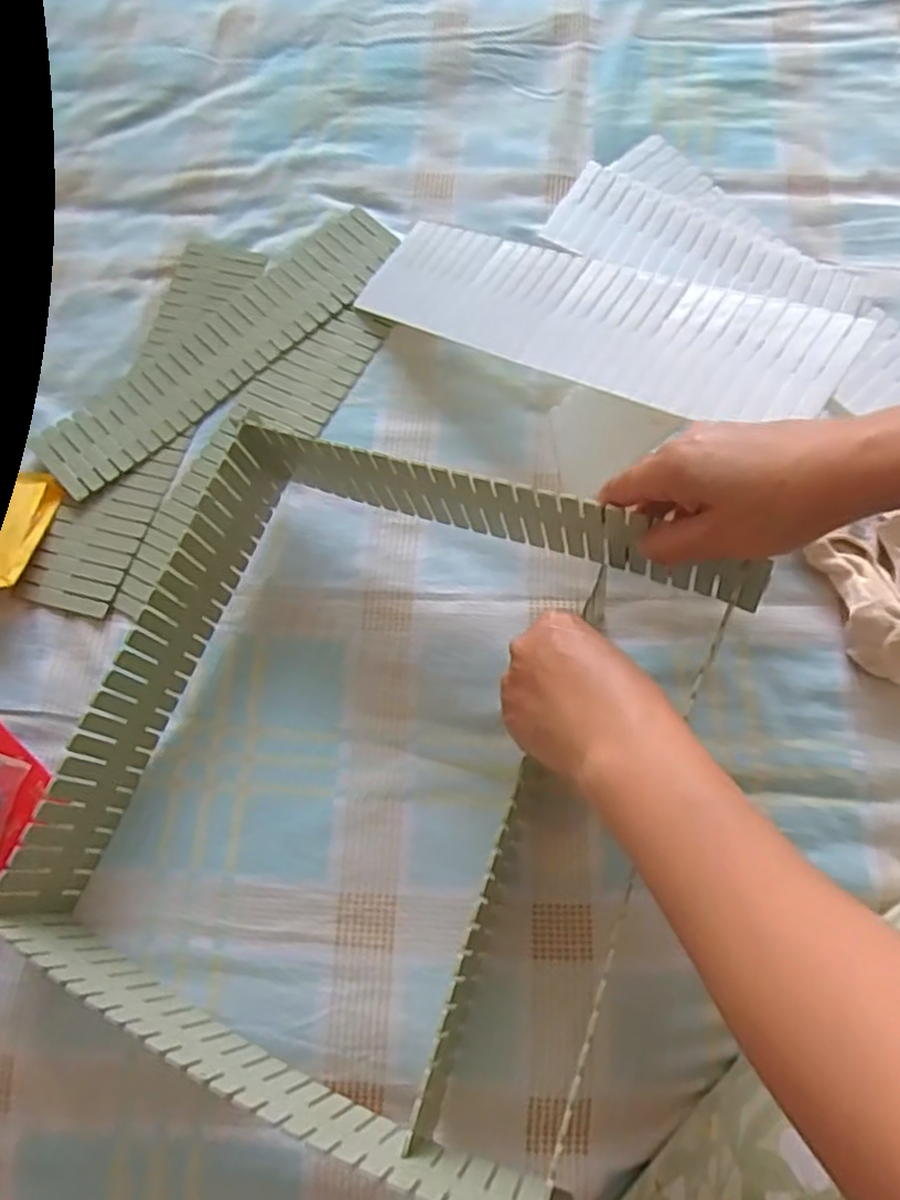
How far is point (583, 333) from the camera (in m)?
0.495
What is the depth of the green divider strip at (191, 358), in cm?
57.8
